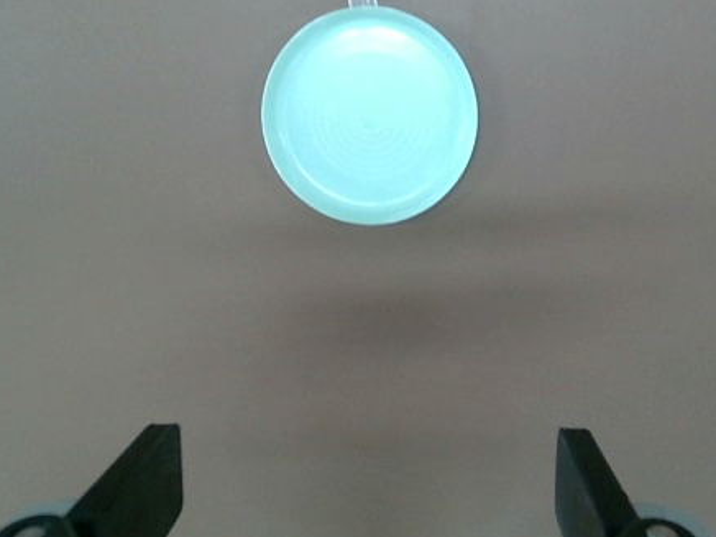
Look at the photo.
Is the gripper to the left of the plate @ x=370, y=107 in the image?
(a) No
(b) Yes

(a) No

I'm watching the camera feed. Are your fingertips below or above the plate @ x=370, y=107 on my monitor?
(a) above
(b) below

(b) below

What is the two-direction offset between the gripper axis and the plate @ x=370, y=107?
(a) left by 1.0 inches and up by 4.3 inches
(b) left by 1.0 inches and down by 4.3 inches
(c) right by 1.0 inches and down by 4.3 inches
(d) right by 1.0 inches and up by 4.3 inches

(a) left by 1.0 inches and up by 4.3 inches

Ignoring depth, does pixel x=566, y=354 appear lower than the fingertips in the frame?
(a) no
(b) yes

(a) no

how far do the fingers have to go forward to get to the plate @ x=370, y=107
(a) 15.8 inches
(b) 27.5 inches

(a) 15.8 inches

